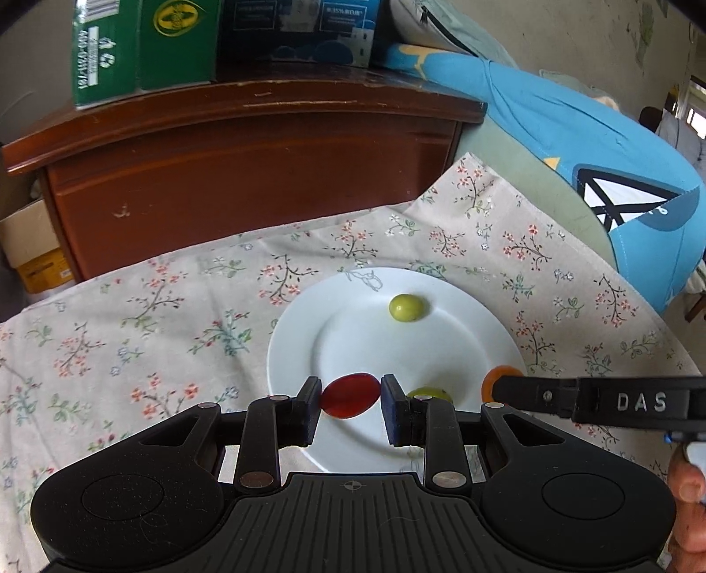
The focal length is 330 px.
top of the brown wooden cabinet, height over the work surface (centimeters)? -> 16.0 cm
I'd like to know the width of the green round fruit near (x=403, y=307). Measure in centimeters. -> 3.1 cm
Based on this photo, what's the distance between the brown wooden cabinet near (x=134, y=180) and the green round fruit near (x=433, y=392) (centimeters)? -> 28.0 cm
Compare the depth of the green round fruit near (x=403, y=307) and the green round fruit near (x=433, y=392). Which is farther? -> the green round fruit near (x=403, y=307)
